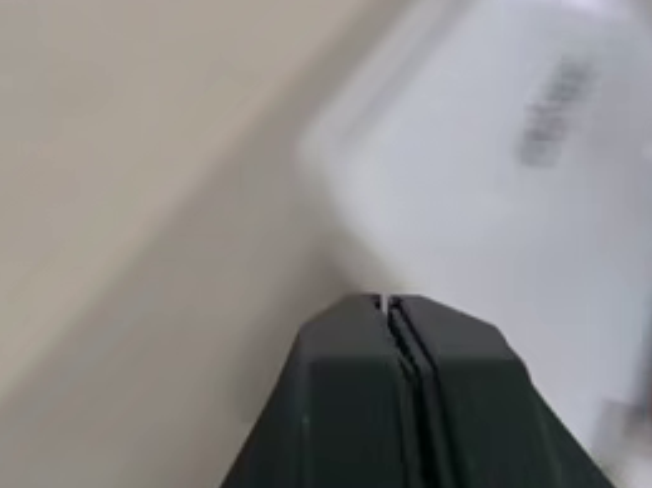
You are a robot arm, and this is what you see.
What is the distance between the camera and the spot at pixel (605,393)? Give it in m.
around 0.211 m
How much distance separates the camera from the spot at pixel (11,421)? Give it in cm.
around 26.3 cm
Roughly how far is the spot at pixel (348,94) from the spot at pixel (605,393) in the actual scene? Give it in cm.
around 8.5 cm
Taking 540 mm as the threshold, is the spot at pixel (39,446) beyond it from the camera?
no
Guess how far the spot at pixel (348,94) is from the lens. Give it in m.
around 0.184 m
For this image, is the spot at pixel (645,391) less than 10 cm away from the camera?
no
